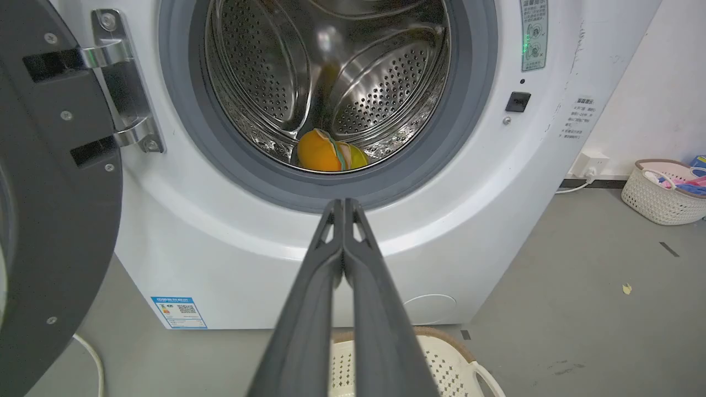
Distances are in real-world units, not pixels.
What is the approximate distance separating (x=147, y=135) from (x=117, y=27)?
106mm

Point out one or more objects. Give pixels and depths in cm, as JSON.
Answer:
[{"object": "plush", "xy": [329, 157], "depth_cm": 49.0}]

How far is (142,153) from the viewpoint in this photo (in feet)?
0.993

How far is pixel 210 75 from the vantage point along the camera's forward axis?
312 mm

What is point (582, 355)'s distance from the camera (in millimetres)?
539

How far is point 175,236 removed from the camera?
0.363m

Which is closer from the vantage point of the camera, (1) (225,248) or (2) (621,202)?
(1) (225,248)

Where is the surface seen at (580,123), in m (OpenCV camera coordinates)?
(0.262, -0.078, 0.295)

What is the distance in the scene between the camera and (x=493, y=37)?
10.15 inches

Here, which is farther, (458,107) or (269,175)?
(269,175)

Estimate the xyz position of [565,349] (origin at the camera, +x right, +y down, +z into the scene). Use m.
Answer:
(0.460, 0.339, 0.549)

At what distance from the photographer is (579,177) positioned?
3.285 feet

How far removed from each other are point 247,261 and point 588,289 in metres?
0.837

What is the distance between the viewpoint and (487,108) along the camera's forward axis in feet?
0.994

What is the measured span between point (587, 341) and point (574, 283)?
0.166 meters

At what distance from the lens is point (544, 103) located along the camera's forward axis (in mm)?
295

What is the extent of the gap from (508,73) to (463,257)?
27.1 cm
